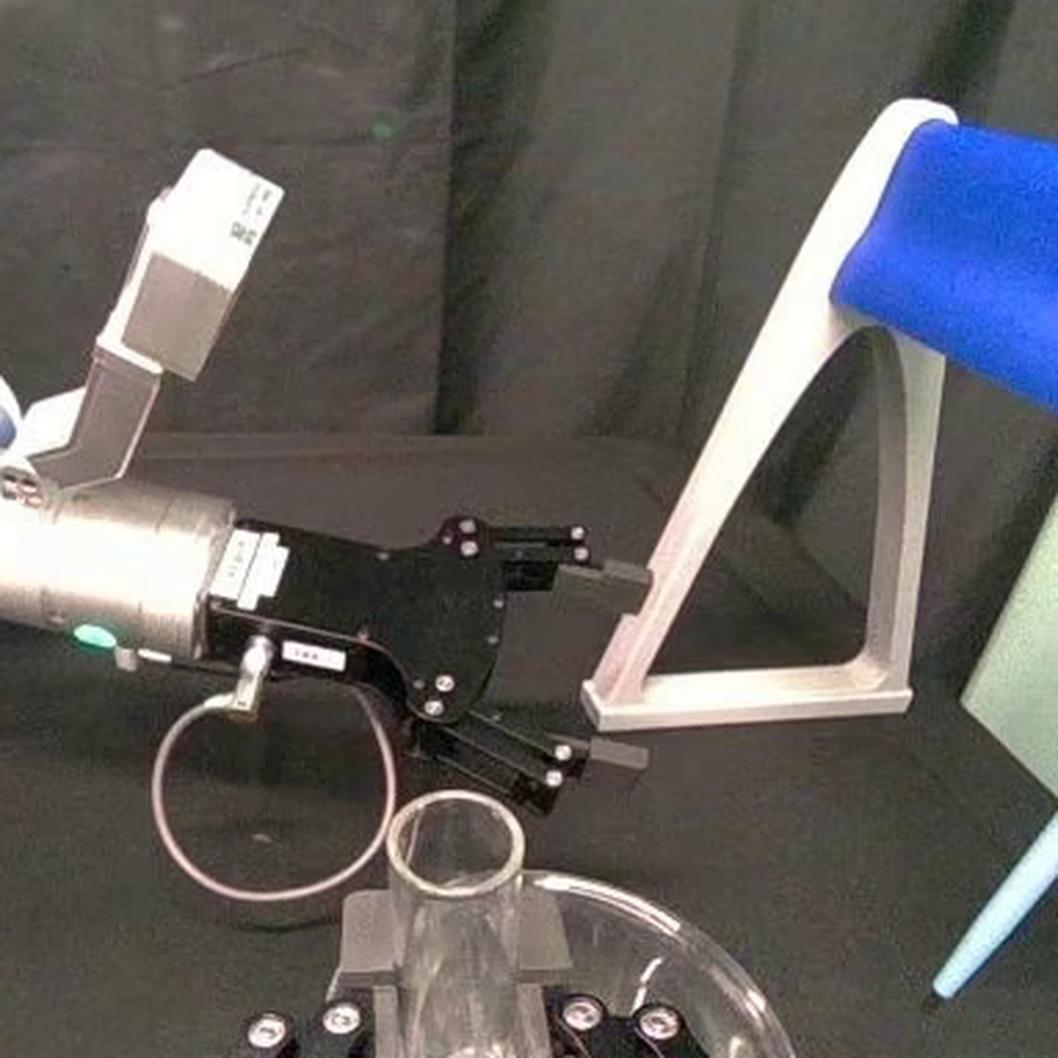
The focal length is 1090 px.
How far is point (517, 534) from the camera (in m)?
0.393
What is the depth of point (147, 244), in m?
0.255
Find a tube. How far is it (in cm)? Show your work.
Position in the image: (454, 838)
Opposite edges: (399, 968), (515, 968)
Span in the image = 515 - 399 = 116 px
True span ~ 1.5 cm
Distance = focal length * true span / span in the image = 1090 * 1.5 / 116 = 14.1 cm
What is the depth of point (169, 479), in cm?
72.5
